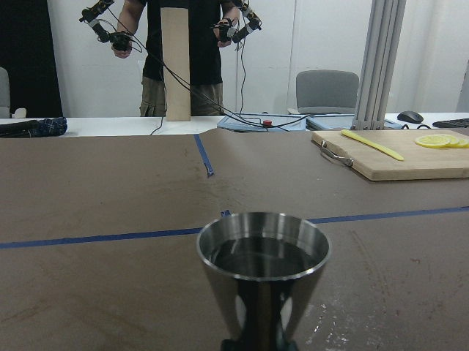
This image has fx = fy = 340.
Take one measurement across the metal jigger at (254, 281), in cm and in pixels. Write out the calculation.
Actual size ≈ 5.0 cm
Edge pixels: (209, 281), (316, 281)
Size in the image = 316 - 209 = 107 px
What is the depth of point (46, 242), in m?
0.33
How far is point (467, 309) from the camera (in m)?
0.26
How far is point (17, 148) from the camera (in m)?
0.60
